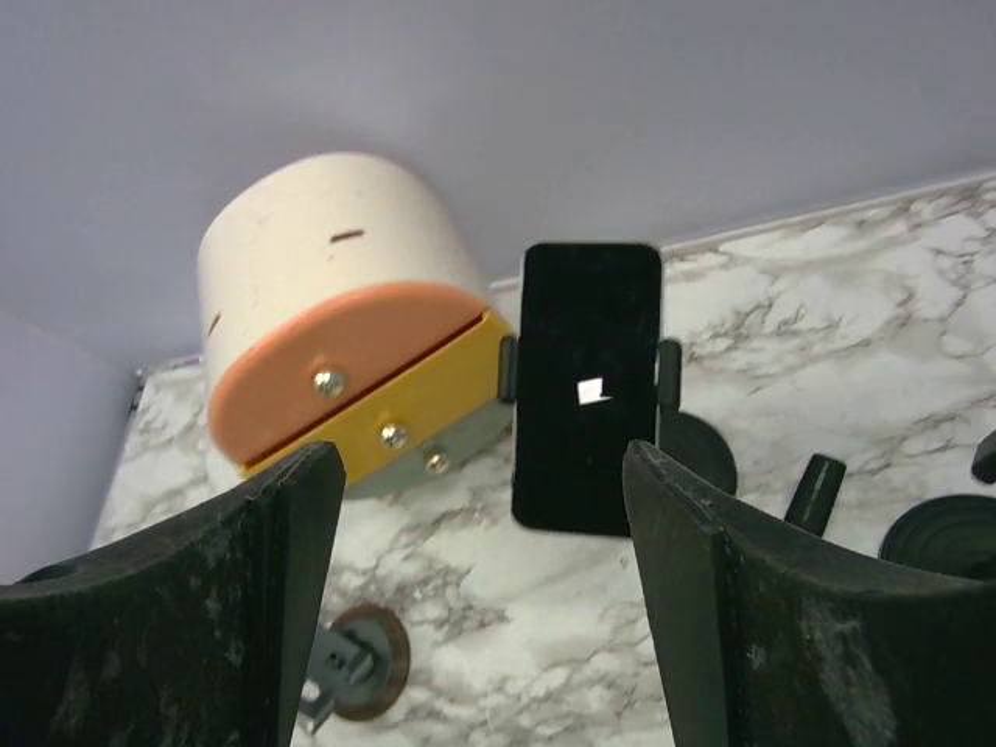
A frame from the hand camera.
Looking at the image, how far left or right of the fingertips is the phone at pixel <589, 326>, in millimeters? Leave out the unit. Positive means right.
48
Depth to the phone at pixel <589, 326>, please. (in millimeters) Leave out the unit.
297
